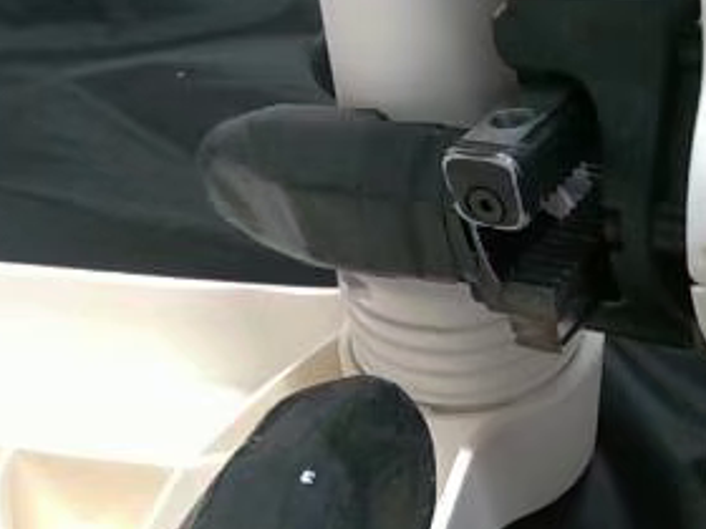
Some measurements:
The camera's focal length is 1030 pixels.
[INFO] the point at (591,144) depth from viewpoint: 5.6 in.
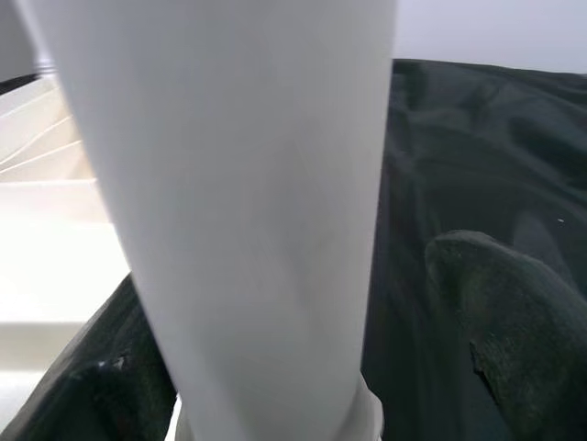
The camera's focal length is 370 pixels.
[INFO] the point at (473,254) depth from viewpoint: 3.1 in.
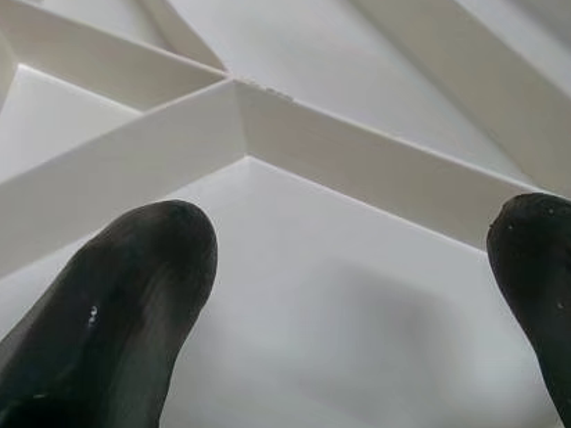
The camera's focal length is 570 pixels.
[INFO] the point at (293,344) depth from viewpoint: 5.2 in.
